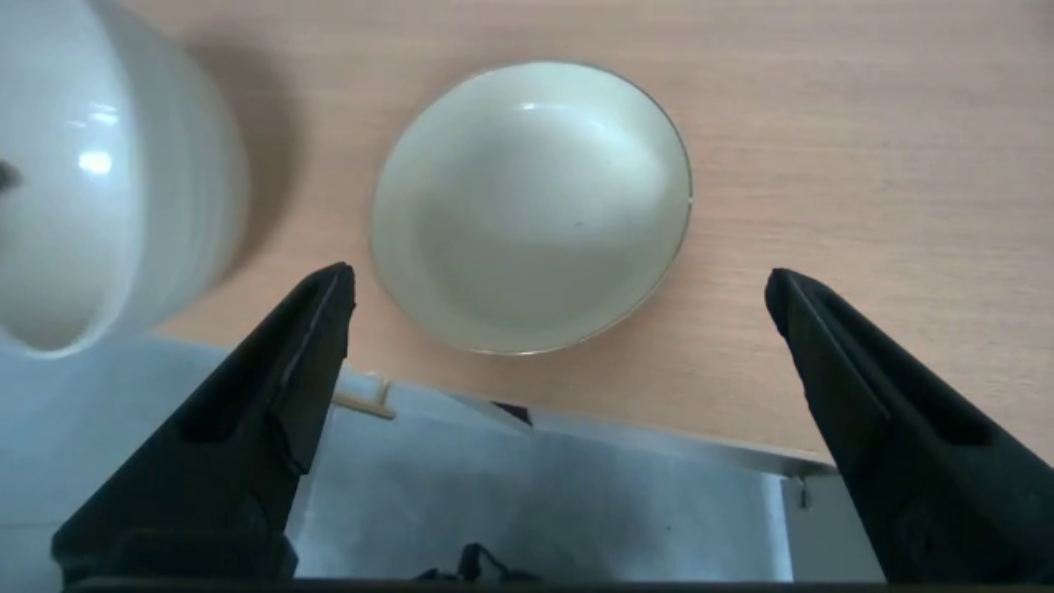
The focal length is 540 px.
### Confirm or deny: the bowl at (532,198) is wider than 0.3 meters.
A. No
B. Yes
A.

